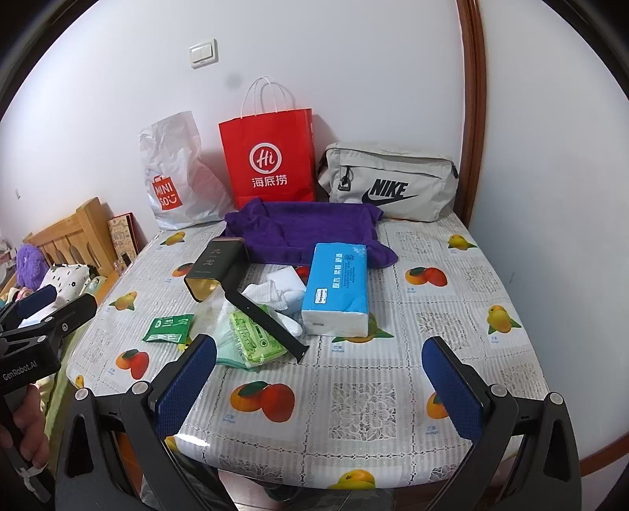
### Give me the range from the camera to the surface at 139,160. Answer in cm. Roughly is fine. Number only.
65

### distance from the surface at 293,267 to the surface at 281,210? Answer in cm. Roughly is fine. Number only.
22

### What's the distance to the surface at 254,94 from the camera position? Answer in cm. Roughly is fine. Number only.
55

